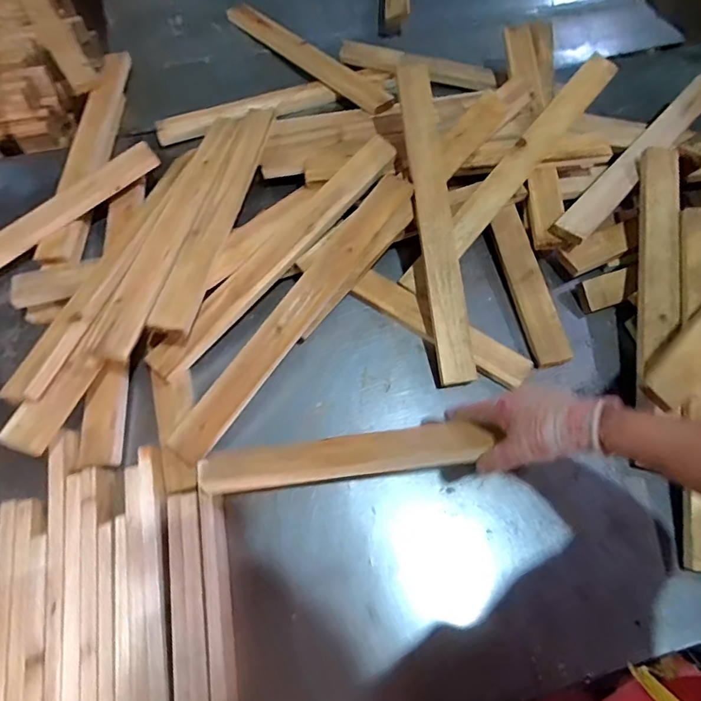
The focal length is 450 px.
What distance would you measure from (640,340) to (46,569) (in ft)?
2.758

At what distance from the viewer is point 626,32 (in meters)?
1.103

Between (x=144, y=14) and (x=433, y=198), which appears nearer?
(x=433, y=198)

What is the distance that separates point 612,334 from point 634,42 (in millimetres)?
860

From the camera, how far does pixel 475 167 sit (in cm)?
76.2

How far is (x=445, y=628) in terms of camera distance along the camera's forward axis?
1.836 ft

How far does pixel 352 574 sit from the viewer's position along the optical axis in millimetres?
567

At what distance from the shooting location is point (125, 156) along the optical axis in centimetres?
74.7

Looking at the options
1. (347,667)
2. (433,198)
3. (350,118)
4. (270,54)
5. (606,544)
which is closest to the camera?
(347,667)

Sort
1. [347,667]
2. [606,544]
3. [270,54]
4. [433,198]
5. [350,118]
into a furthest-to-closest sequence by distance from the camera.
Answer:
[270,54], [350,118], [433,198], [606,544], [347,667]

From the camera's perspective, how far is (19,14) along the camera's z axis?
1.021 m

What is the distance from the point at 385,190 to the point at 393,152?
0.110 meters

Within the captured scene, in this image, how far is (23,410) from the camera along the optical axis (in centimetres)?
53.1

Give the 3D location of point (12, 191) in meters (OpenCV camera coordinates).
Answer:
(-0.613, -0.289, 0.825)

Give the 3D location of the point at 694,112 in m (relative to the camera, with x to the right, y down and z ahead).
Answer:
(0.646, -0.447, 0.853)

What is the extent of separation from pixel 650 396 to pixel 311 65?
2.857 feet

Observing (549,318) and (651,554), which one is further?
(549,318)

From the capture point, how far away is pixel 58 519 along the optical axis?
54.3cm

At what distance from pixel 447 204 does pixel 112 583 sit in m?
0.665

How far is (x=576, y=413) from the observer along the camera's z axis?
0.457 m

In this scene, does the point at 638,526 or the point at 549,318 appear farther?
the point at 549,318

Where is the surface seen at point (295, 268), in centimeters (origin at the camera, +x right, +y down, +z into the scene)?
(-8.6, -12.9, 71.2)

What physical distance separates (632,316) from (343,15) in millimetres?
1019
